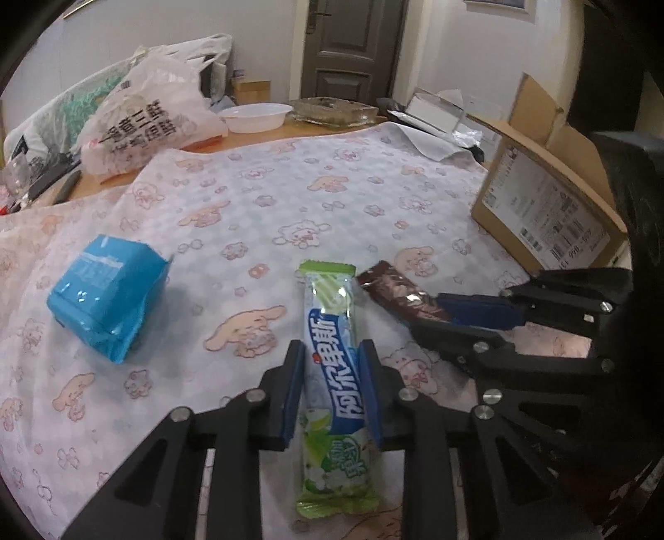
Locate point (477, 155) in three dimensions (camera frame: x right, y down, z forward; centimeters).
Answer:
(28.4, -24.3, 39.0)

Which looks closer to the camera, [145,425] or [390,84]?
[145,425]

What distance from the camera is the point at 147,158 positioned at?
263mm

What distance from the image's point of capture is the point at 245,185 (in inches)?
9.51

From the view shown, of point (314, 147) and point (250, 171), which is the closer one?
point (250, 171)

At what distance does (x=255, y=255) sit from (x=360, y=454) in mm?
142

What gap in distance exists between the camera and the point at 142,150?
24.6cm

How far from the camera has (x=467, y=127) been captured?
1.648ft

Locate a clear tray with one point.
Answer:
(332, 110)

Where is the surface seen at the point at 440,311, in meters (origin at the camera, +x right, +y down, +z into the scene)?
(0.064, 0.018, 0.139)

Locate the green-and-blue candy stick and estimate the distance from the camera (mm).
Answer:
[332,370], 111 mm

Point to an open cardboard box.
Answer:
(552, 208)

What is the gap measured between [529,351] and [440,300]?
9.1cm

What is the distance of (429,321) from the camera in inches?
5.08

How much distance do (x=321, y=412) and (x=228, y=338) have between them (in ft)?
0.216

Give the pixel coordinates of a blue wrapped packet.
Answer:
(108,299)

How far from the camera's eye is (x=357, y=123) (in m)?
0.430

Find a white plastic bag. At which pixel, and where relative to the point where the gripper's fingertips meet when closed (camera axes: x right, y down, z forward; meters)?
[150, 121], offset (-0.236, -0.243, 0.086)

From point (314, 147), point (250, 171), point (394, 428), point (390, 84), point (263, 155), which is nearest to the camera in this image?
point (394, 428)

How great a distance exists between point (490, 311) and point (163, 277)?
0.183 m

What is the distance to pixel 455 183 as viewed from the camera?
0.308m

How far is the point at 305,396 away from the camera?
0.344 ft

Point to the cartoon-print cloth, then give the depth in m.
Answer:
(291, 187), 0.244 m
